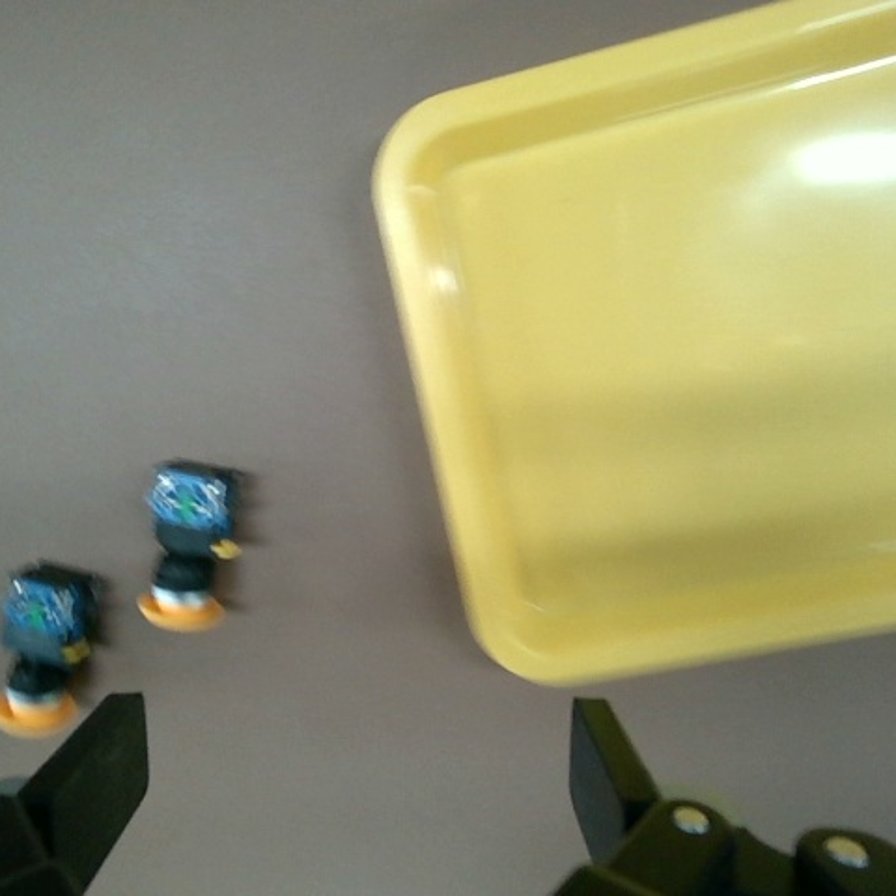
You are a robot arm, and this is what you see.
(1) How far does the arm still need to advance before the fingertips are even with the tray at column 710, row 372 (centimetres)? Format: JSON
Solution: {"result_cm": 18.1}
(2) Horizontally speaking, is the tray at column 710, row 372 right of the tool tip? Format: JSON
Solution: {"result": true}
